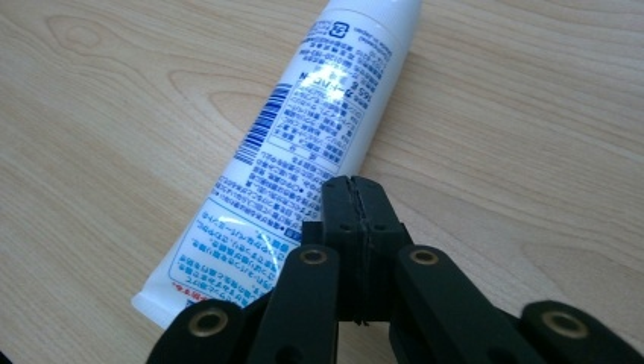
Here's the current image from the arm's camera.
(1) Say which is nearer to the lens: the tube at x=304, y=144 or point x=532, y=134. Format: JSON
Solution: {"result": "tube at x=304, y=144"}
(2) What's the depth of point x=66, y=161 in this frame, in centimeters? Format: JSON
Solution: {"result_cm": 15.6}
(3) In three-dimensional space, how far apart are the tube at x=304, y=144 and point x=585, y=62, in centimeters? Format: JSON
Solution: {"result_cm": 13.0}
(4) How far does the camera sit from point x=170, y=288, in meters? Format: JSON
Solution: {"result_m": 0.104}
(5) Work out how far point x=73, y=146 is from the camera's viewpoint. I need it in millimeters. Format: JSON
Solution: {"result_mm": 158}
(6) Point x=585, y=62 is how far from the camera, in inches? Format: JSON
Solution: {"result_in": 5.5}
